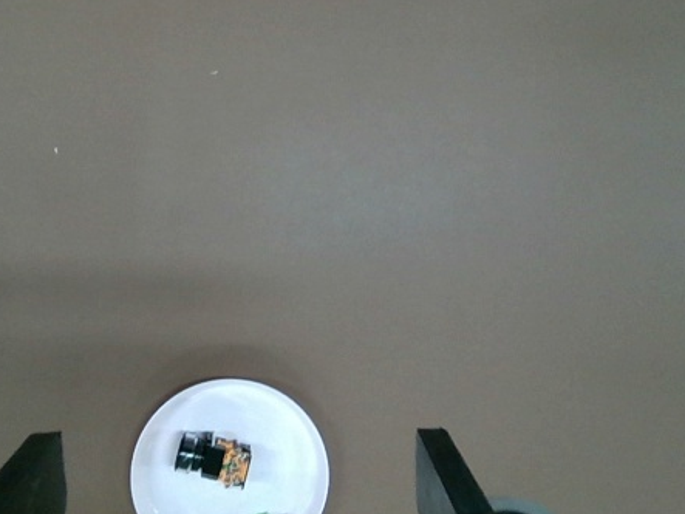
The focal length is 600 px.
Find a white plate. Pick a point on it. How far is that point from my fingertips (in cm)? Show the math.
Where the fingertips would meet: pixel (239, 442), depth: about 16.4 cm
White plate: pixel (184, 508), depth: about 56.6 cm
Forward = object depth - fingertip depth = 56.6 - 16.4 = 40.2 cm
Right of the fingertips: about -7.9 cm
Down from the fingertips: about 21.0 cm
Total distance = sqrt(forward^2 + right^2 + down^2) = sqrt(40.2^2 + (-7.9)^2 + 21.0^2) = 46.0 cm
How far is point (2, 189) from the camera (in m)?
0.566
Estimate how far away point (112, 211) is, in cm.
56.9
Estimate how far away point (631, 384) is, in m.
0.583
